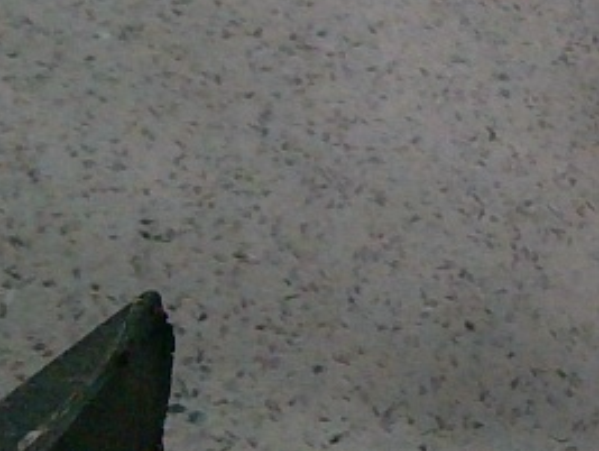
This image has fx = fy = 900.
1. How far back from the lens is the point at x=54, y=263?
Around 21.9 centimeters
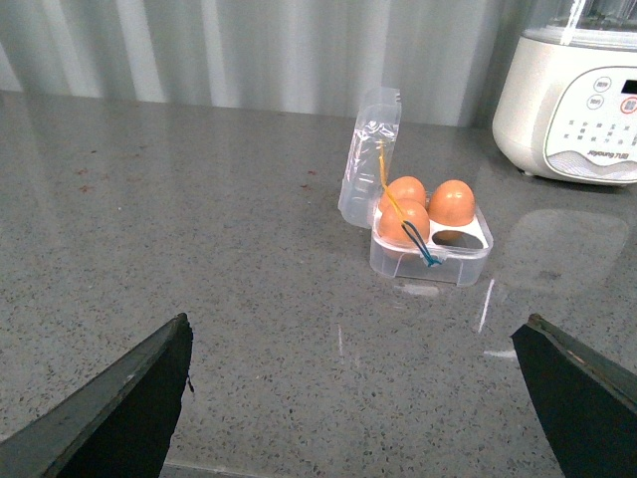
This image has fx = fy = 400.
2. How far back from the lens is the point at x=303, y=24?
Around 69.1 centimeters
